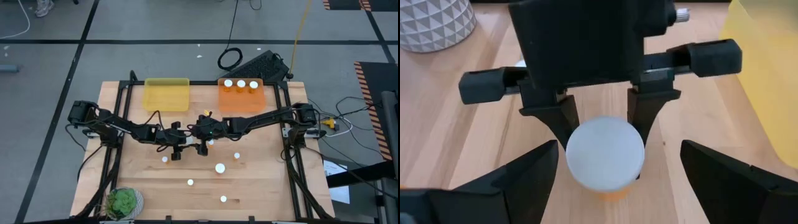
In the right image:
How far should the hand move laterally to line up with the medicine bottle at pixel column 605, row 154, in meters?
It's 0.007 meters left.
